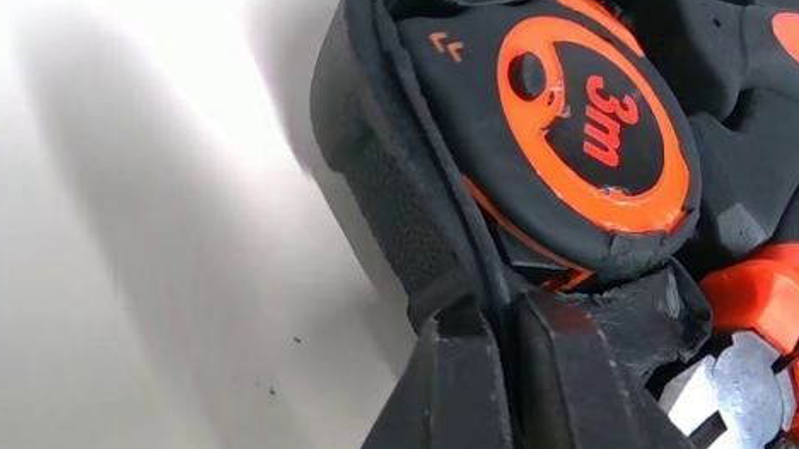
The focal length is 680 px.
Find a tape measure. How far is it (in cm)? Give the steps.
Location: (569, 139)
Edge pixels: (501, 7), (640, 272)
Size in the image = √((640 − 501)² + (272 − 7)²) = 299 px
Actual size ≈ 5.3 cm
Depth = focal length × actual size ÷ size in the image = 680 × 5.3 ÷ 299 = 12.1 cm
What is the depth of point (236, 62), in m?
0.123
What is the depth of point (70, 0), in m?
0.114
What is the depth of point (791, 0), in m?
0.171
